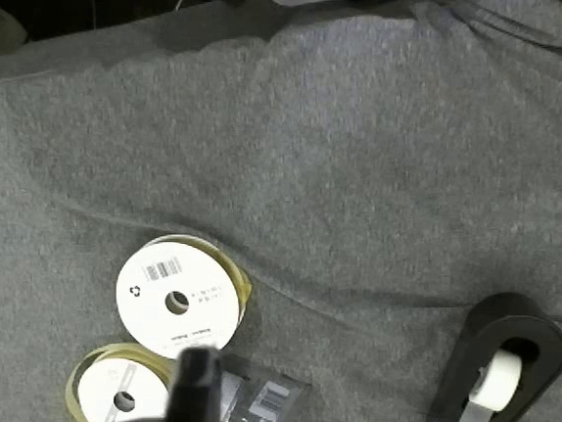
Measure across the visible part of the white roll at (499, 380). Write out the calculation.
Physical size ≈ 4.3 cm
Edge pixels: (485, 407), (513, 354)
Size in the image = √((513 − 485)² + (407 − 354)²) = 60 px
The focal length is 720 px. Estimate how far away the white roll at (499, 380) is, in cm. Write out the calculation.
Distance = focal length × physical size / size in the image = 720 × 4.3 / 60 = 51.6 cm
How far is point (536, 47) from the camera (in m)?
0.471
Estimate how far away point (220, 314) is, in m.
0.563
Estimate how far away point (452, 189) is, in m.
0.513
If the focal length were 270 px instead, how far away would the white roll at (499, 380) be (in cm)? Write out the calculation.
Distance = focal length × physical size / size in the image = 270 × 4.3 / 60 = 19.4 cm
